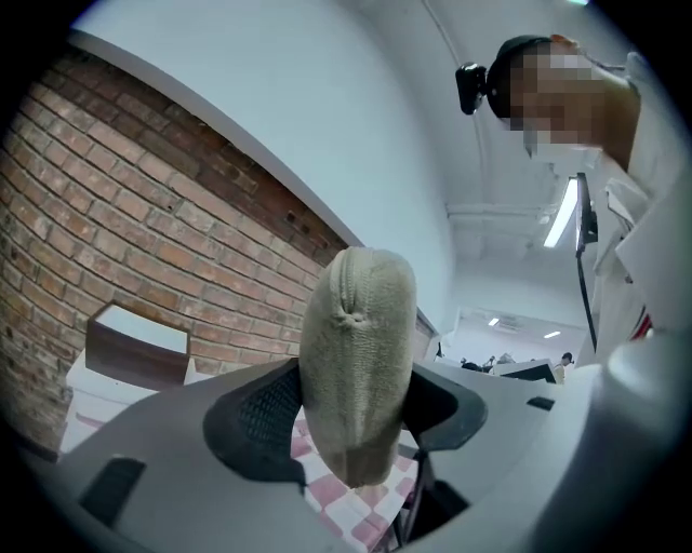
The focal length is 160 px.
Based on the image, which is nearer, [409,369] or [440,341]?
[409,369]

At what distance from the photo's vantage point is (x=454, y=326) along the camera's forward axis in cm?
273.4

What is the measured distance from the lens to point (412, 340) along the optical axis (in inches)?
2.52

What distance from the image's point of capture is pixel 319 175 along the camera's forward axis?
0.460m

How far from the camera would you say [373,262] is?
68 millimetres

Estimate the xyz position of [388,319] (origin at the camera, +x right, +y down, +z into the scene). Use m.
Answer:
(0.017, 0.015, 0.061)

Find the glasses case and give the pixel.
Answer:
[357,366]

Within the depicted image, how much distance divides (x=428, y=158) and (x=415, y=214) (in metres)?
0.649

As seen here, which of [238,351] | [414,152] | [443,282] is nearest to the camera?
[238,351]

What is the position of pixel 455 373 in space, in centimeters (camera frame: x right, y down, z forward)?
(4.8, 4.0, 5.7)

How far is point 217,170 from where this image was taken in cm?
35.3

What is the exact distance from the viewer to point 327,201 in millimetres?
503

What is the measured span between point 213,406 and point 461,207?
7.997ft

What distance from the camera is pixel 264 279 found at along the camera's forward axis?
0.529 meters

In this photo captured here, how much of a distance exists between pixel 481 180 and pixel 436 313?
171.0 cm

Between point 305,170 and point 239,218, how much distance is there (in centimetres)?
24.9

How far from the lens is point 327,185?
0.488 meters

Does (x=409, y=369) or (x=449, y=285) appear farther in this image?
(x=449, y=285)
